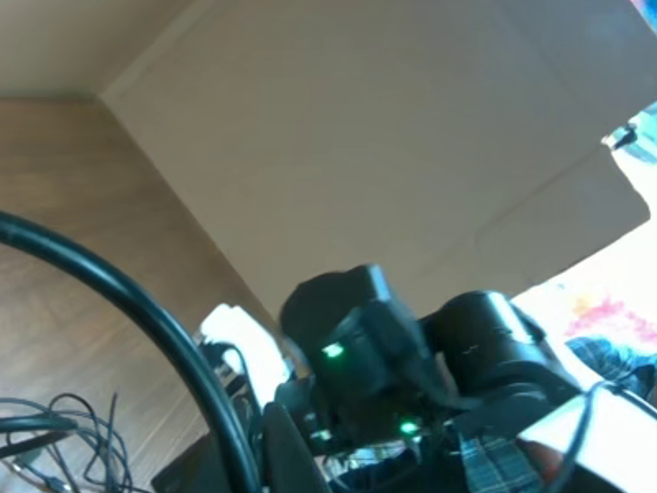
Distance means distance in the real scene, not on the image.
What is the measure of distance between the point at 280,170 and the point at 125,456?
1.931ft

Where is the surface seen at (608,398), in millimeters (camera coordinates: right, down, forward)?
(182, 100, 376)

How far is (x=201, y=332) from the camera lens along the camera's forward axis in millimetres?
377

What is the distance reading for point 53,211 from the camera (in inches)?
27.39

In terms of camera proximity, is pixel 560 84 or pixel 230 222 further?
pixel 230 222

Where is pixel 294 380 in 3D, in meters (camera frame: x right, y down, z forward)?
(-0.026, 0.098, 0.391)

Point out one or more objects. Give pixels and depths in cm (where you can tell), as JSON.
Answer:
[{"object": "held cable", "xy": [63, 260]}, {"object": "cardboard wall", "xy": [393, 120], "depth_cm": 95.0}]

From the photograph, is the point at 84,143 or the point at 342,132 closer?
the point at 84,143

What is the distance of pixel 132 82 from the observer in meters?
0.993

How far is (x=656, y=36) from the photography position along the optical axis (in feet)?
2.827

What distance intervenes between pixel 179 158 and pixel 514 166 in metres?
0.614

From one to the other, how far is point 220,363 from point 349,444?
10.3 cm

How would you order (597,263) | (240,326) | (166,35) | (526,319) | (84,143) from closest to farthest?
(526,319)
(240,326)
(84,143)
(166,35)
(597,263)

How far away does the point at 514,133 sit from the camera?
0.931 m

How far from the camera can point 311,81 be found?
949 mm

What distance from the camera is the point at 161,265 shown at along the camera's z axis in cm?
84.5

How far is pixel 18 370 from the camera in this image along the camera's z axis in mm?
513

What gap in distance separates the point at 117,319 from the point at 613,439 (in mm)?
559
